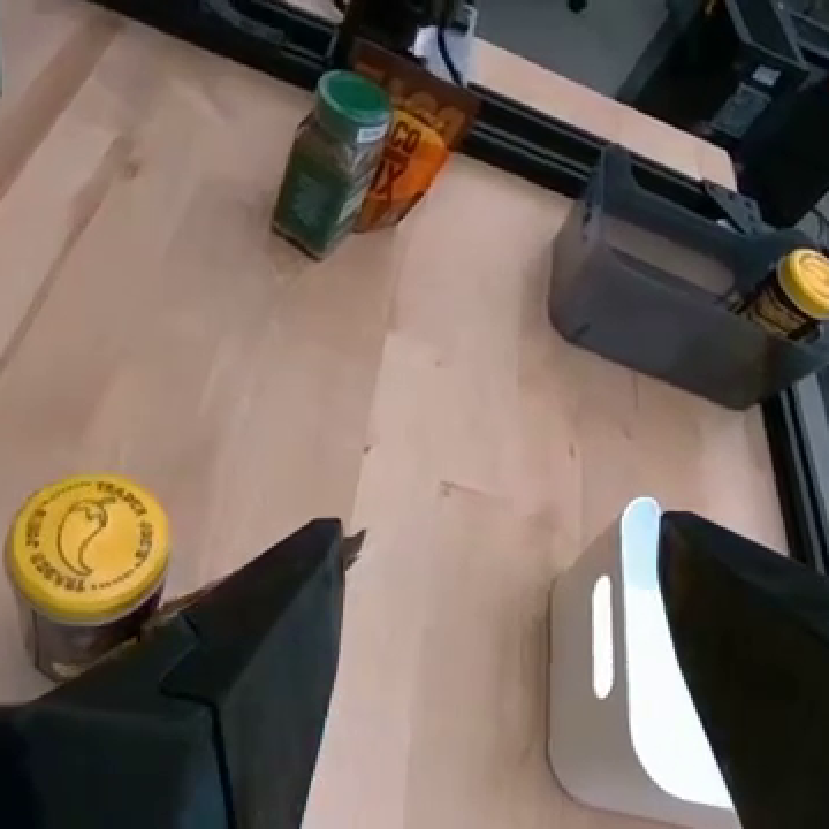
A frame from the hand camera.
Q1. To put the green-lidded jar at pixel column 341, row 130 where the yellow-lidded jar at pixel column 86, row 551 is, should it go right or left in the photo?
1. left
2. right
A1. 1. left

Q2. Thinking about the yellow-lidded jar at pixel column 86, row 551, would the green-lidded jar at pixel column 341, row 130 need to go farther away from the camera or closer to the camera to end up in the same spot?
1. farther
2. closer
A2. 2. closer

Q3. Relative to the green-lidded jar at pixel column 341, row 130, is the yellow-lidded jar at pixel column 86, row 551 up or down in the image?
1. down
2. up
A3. 1. down

